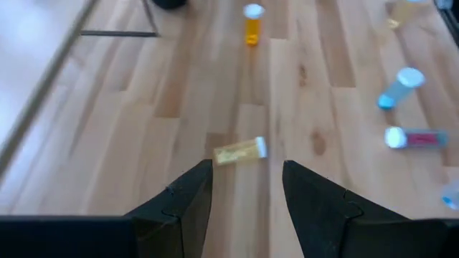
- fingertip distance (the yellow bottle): 205 mm
